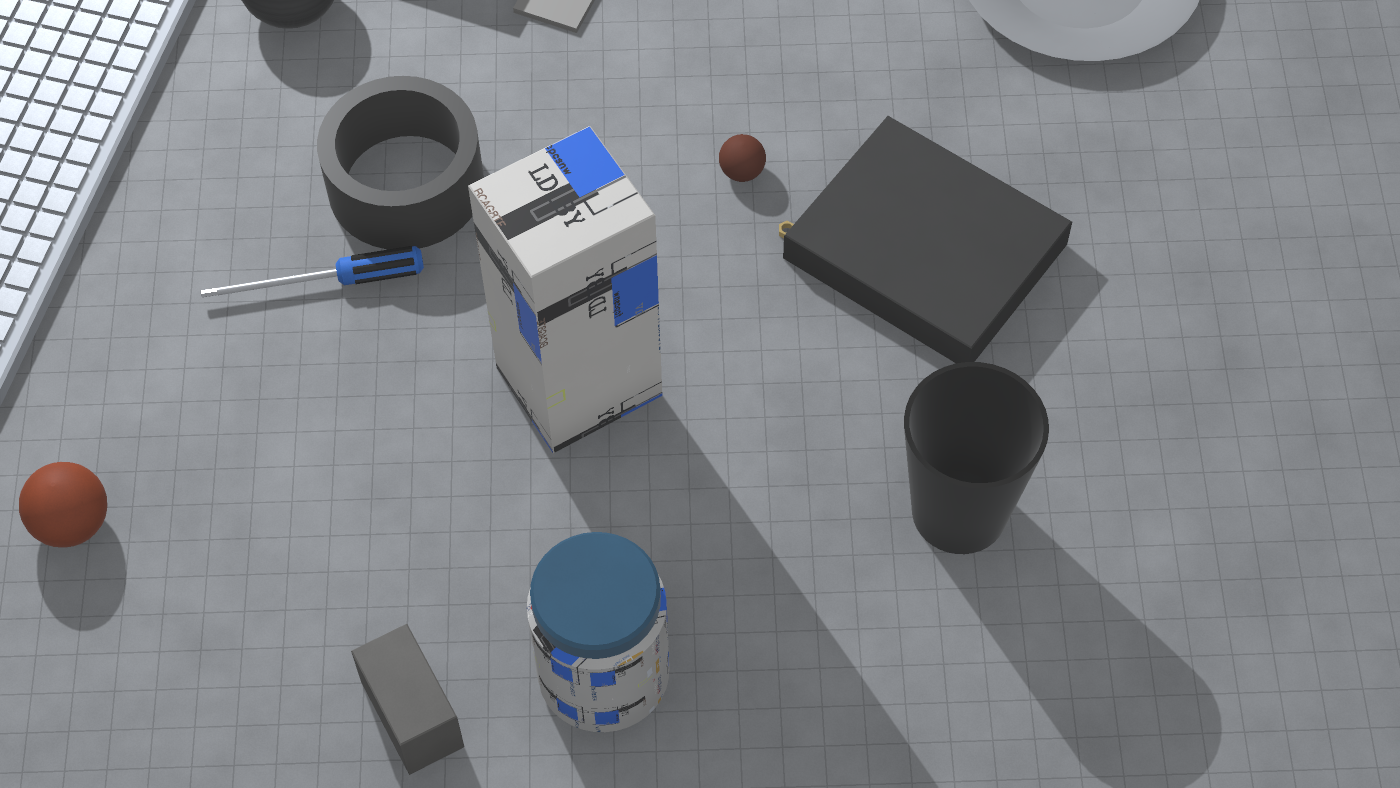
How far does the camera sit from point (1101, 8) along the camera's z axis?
1.553 m

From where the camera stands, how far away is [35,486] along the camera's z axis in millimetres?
1333

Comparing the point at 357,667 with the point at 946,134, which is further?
the point at 946,134

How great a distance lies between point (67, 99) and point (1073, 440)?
0.664 m

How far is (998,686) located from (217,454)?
473 millimetres

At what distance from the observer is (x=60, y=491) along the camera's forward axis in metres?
1.329

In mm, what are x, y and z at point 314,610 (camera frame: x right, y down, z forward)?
(-218, 122, 1345)

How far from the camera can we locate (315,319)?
56.75 inches

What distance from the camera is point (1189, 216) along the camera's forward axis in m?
1.475

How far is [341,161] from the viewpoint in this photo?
57.99 inches

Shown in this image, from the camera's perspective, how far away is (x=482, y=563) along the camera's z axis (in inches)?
53.49

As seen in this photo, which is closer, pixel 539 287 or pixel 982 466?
pixel 539 287

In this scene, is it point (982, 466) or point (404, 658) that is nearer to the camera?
point (404, 658)

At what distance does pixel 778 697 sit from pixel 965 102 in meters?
0.428

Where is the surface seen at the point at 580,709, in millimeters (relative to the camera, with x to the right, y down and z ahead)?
(-64, 169, 1276)

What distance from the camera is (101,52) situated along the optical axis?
4.996ft

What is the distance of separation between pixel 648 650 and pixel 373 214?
35.7 centimetres
